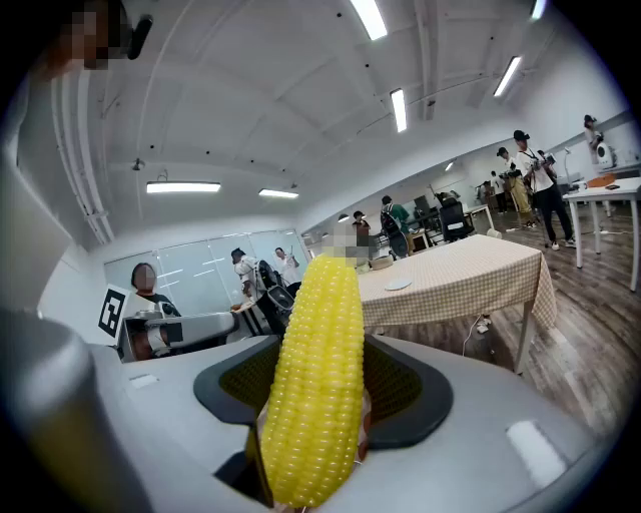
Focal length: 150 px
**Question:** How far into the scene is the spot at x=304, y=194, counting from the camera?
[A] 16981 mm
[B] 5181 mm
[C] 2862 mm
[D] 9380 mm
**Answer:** [B]

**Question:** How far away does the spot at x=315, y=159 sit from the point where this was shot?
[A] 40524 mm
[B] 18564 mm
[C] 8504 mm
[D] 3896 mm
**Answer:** [D]

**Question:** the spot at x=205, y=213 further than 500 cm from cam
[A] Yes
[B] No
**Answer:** [B]

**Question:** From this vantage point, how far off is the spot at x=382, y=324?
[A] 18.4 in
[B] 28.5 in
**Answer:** [B]

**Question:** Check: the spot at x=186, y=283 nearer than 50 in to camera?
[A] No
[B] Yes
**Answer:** [A]

